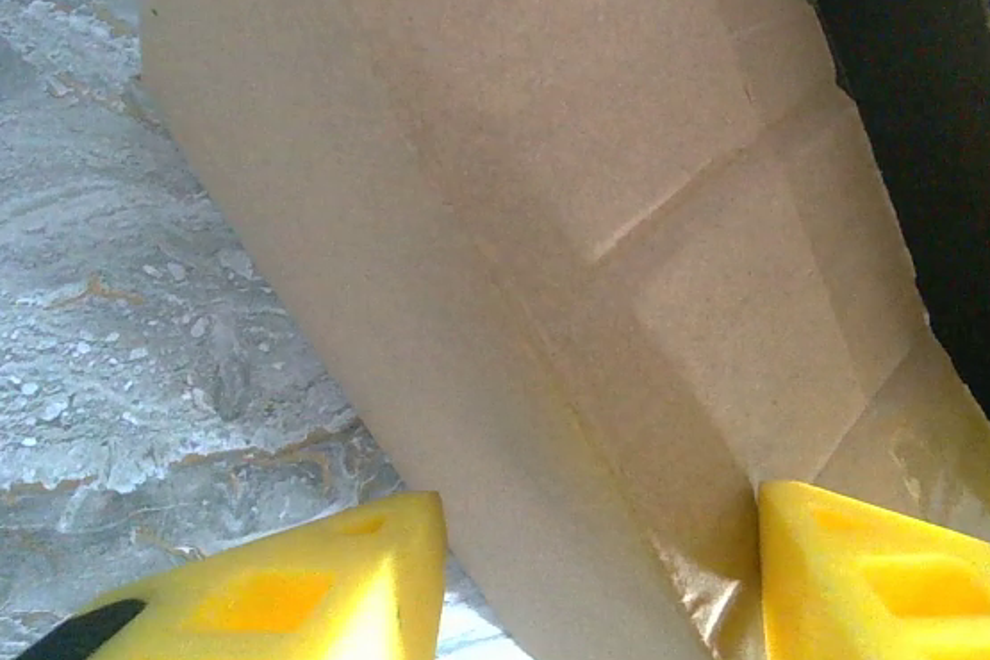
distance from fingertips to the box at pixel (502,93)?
About 5.7 centimetres.

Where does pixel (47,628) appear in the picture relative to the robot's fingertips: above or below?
Below.

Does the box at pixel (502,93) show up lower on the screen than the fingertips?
No.

